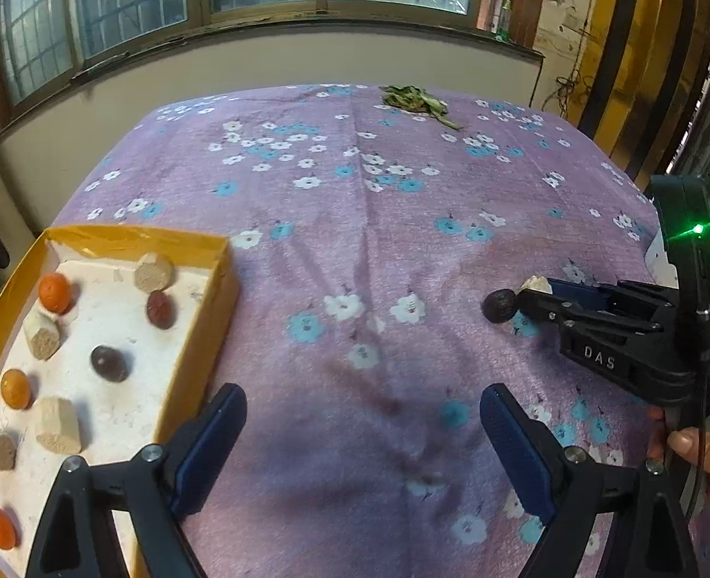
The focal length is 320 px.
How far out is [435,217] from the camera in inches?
10.74

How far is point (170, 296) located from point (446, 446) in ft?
0.691

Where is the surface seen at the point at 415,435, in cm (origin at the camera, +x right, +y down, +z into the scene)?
(3.3, 8.0, 15.9)

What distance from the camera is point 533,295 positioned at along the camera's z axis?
7.77 inches

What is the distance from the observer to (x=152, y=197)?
0.944ft

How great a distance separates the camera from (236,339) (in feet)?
0.632

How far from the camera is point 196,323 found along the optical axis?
15.4 cm

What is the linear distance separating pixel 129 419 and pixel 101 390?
3.5 centimetres

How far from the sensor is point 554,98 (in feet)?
3.412

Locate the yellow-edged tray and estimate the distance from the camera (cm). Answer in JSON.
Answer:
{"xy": [195, 349], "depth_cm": 15.3}

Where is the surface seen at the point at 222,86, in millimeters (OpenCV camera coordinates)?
(-501, -765, 953)

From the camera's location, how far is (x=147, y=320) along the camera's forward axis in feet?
0.636

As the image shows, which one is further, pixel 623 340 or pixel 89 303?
pixel 89 303

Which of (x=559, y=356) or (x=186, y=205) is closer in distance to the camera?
(x=559, y=356)

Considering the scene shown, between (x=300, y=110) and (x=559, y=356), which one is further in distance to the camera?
(x=300, y=110)

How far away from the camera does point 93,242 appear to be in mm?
207

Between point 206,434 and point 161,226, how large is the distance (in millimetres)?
254

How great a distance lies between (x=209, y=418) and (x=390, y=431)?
0.107 metres
